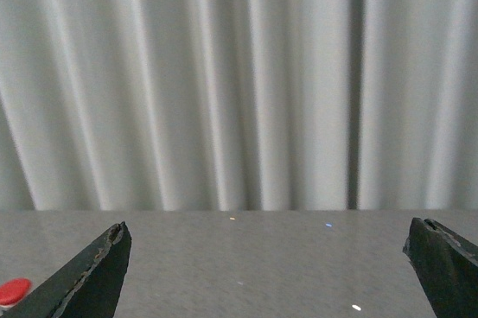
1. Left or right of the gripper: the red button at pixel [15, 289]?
Going by the photo, left.
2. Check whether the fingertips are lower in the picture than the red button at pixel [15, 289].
No.
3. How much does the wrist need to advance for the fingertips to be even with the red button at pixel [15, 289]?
16.8 cm forward.
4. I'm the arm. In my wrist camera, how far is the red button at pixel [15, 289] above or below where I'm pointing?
The red button at pixel [15, 289] is 24.0 cm down.
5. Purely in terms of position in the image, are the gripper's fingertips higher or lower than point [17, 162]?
In the image, the gripper's fingertips appear lower than point [17, 162].
